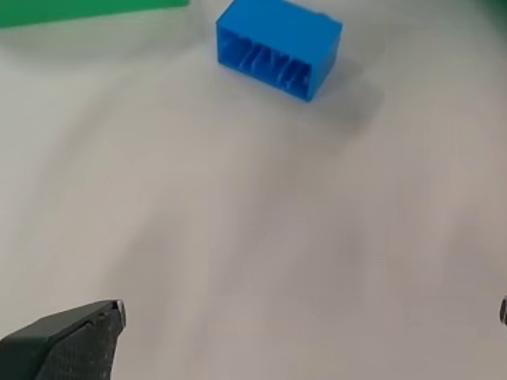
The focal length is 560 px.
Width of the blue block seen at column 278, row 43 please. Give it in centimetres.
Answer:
I'd say 2.5 centimetres.
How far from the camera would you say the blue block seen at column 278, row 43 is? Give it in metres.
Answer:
Close to 0.165 metres.
